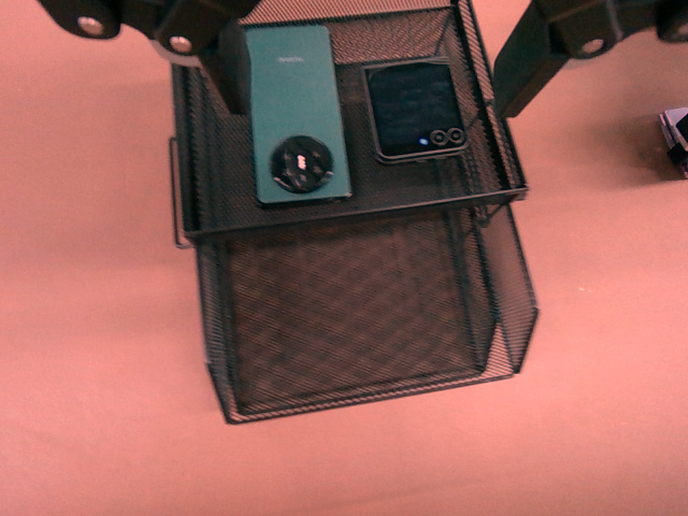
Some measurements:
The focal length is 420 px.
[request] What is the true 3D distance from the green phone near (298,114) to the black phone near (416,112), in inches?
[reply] 4 inches
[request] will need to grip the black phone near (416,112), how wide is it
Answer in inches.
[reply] 3 inches
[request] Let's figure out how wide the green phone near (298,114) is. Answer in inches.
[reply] 3 inches
